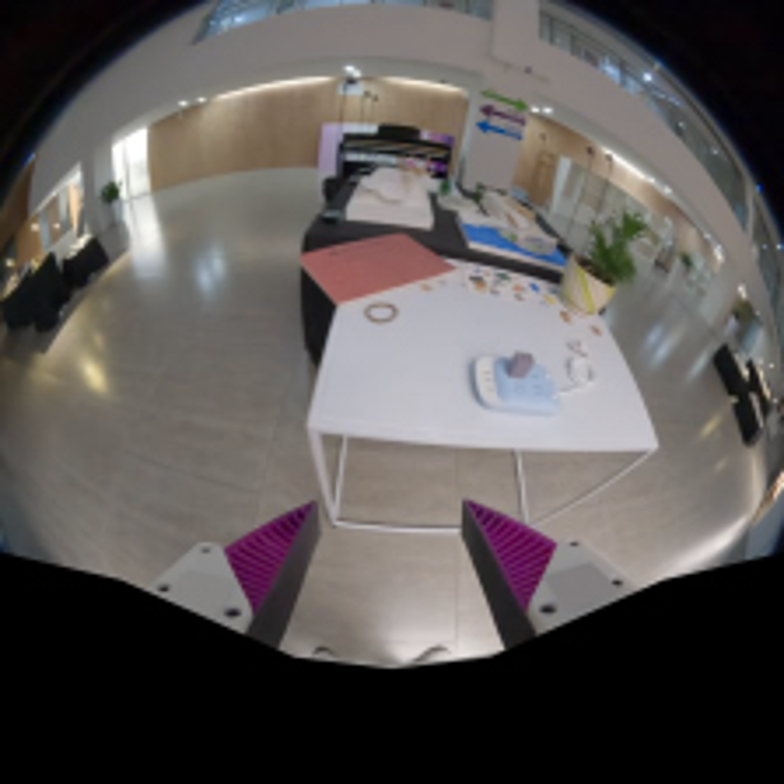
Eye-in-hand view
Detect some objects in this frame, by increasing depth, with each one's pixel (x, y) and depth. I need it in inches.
- potted green plant: [593, 278], 26.8 in
- red mat: [348, 271], 29.0 in
- blue tray: [481, 236], 40.6 in

